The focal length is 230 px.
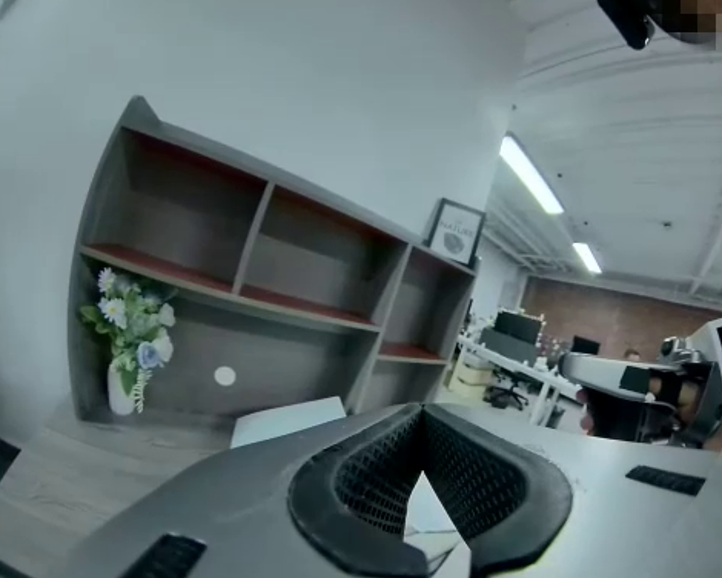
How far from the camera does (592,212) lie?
1981mm

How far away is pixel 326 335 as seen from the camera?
0.617 metres

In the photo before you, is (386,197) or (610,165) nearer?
(386,197)

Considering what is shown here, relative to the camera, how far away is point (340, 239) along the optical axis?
1.931 feet

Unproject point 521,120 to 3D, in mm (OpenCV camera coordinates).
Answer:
(1314, -1509, 1448)

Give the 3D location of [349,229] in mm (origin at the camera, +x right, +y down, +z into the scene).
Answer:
(-32, -151, 592)

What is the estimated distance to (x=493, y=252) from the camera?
4.096 metres

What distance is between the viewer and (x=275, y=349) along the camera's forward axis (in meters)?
0.574

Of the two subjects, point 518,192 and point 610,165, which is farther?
point 518,192

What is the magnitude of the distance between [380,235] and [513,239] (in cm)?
430.7

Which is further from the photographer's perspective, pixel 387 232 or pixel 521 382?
pixel 521 382

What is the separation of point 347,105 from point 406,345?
2.309 feet

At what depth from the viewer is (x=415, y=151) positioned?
2.026 ft

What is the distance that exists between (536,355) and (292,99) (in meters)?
2.814

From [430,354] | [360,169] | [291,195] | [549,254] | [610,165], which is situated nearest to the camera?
[291,195]

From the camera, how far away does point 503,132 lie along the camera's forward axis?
2.432ft

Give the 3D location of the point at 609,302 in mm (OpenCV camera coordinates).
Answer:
(4930, 264, 3040)

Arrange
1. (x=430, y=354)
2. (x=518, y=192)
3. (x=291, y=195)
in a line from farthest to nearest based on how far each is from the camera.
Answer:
(x=518, y=192), (x=430, y=354), (x=291, y=195)

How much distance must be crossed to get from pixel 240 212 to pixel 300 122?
0.831 ft

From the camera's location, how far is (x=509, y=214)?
9.628 ft

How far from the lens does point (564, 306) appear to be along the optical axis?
12.619 feet

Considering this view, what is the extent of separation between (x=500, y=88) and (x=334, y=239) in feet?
3.215

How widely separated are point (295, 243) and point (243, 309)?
0.627 ft
